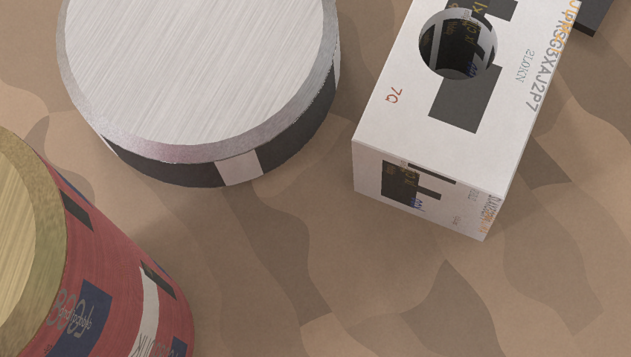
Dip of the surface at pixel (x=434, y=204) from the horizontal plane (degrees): 90
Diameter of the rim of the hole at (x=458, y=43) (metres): 0.021
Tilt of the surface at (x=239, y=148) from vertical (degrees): 44
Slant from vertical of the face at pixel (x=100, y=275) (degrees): 0
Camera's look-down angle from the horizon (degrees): 73
